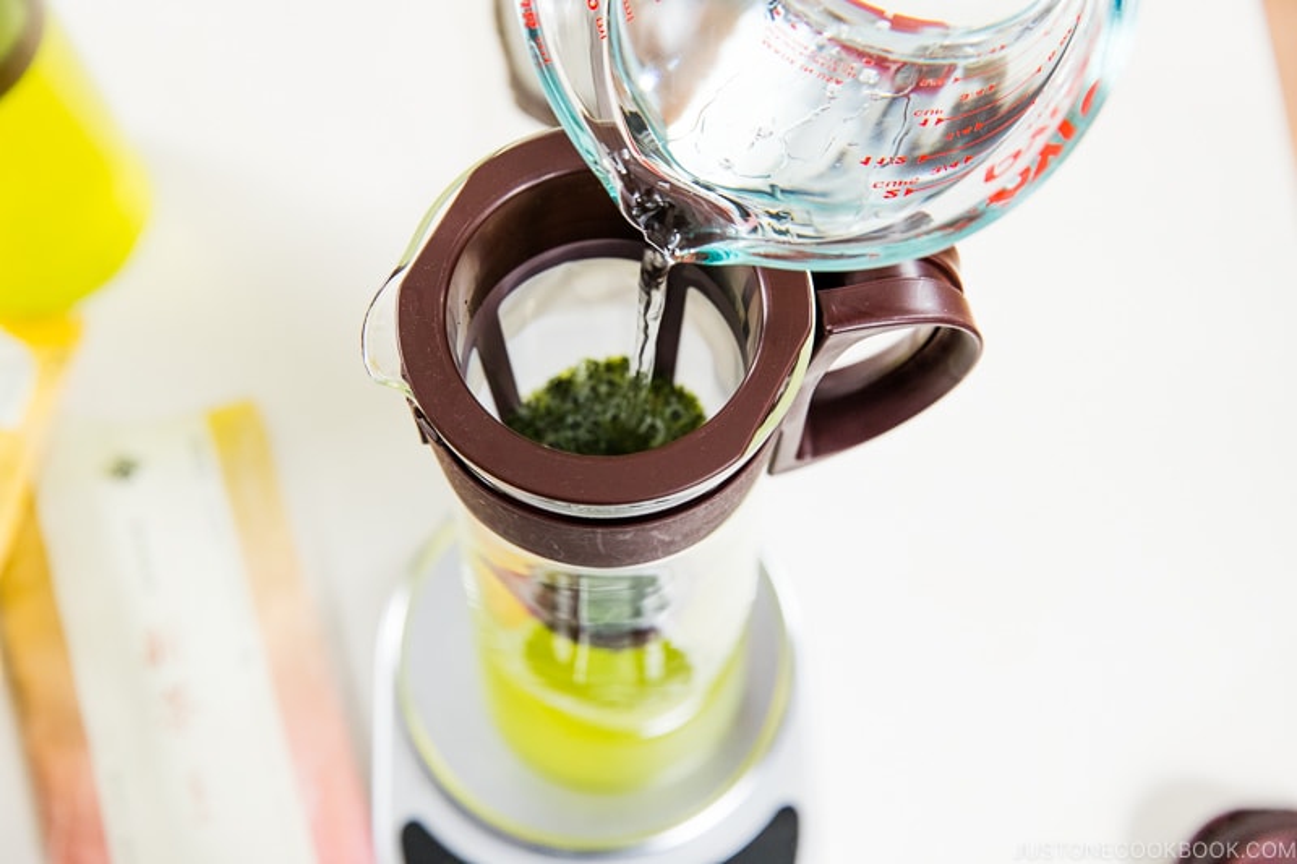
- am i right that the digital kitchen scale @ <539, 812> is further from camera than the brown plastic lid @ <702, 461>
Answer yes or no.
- Yes
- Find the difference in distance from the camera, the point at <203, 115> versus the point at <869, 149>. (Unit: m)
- 0.199 m
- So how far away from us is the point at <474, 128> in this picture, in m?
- 0.636 m
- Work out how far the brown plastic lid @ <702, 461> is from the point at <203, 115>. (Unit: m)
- 0.317 m
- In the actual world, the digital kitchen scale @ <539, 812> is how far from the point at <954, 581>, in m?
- 0.151 m
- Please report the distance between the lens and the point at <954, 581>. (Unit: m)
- 0.581 m
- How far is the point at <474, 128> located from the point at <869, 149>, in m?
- 0.233 m
